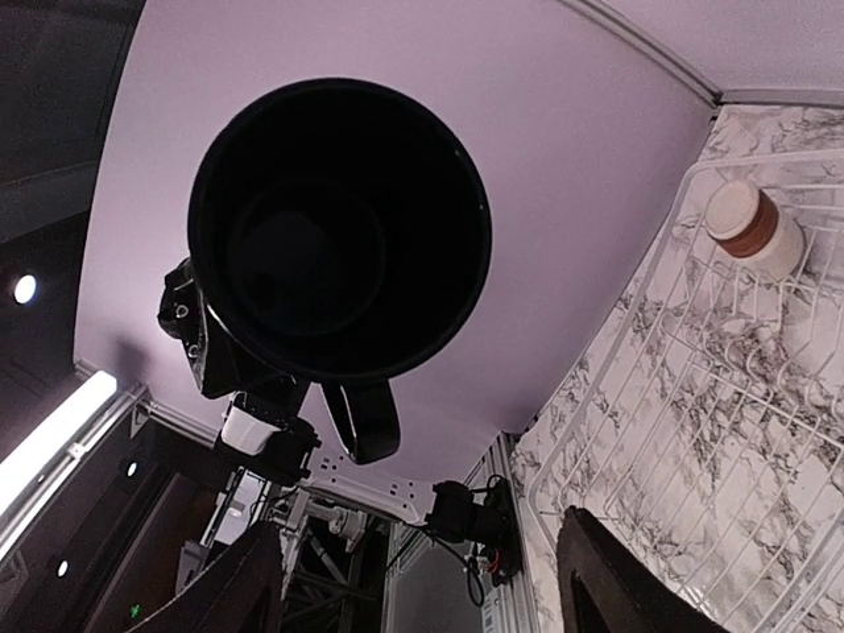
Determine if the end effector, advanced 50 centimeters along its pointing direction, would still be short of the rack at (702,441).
No

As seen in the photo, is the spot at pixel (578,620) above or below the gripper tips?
Below

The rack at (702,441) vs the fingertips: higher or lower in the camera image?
Higher

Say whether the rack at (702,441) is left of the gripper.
No

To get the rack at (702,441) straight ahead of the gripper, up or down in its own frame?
Down

